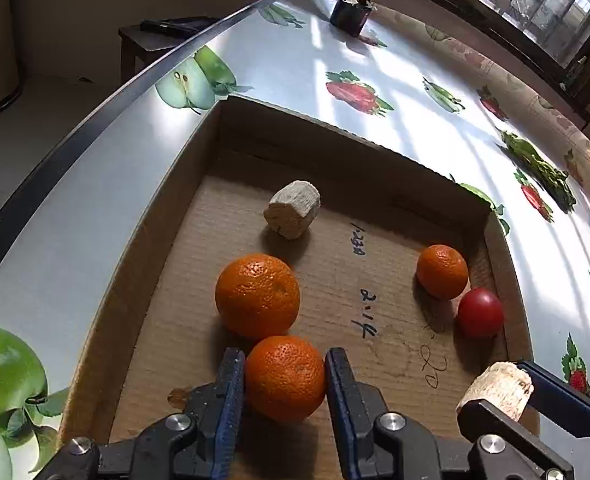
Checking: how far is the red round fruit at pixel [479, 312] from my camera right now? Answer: About 17.2 cm.
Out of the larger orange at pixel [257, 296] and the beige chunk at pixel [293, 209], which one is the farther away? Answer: The beige chunk.
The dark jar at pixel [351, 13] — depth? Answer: About 44.9 cm.
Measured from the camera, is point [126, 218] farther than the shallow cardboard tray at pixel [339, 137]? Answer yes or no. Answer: No.
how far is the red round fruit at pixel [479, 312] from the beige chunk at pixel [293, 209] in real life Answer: About 12.3 cm.
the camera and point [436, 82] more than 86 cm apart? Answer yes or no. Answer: No.
